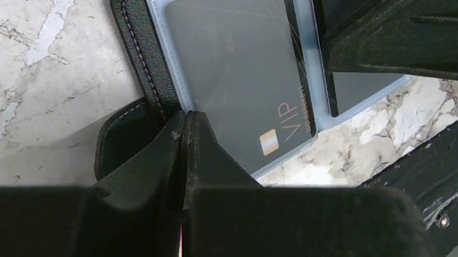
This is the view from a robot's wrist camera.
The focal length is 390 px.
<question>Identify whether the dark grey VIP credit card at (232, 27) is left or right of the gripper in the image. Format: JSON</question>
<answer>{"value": "right"}</answer>
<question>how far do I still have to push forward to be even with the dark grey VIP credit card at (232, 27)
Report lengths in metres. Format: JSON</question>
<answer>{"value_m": 0.028}</answer>
